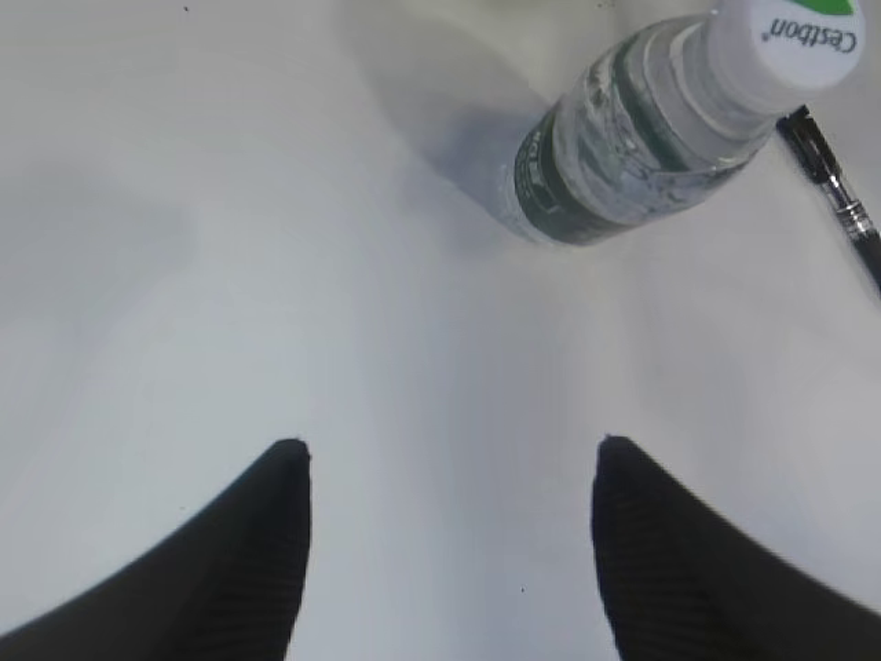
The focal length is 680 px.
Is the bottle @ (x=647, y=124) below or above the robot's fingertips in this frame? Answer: Above.
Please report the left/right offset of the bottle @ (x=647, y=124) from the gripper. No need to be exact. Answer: 0.06 m to the right.
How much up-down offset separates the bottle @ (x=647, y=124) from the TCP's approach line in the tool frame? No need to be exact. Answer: 0.05 m up.
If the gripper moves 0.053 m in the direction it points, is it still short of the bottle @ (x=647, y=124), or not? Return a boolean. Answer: True
